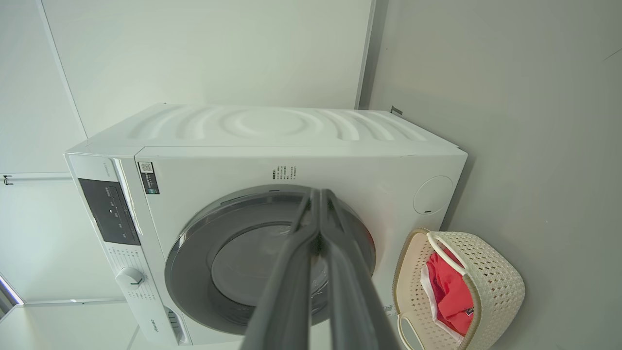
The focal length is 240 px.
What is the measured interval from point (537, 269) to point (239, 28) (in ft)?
3.630

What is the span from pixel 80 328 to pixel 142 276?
1.146 metres

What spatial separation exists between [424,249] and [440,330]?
0.223 m

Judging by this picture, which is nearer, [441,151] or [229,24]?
[441,151]

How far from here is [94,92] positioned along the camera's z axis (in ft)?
2.904

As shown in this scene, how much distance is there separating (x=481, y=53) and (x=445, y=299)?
55.8 centimetres

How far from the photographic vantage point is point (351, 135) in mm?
598

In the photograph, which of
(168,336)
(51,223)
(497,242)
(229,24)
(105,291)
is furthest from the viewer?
(105,291)

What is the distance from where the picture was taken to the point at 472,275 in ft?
1.352

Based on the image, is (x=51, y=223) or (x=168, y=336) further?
(x=51, y=223)

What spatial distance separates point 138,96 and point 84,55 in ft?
0.712

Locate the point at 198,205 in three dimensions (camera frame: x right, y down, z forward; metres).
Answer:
(-0.240, 0.028, 0.501)

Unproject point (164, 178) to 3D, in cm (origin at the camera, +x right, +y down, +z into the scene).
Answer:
(-27.5, -2.7, 44.1)

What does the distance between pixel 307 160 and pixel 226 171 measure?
0.163m

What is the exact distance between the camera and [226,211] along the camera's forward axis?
46.9 cm

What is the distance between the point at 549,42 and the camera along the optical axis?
15.17 inches

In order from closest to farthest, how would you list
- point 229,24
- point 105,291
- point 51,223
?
point 229,24
point 51,223
point 105,291

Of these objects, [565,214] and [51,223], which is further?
[51,223]

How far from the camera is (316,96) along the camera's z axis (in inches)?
40.10

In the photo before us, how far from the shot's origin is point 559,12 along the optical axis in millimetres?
368

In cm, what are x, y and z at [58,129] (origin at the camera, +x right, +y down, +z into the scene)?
(-98.8, -24.6, 87.2)

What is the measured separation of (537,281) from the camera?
413mm

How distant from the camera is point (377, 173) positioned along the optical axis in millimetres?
497
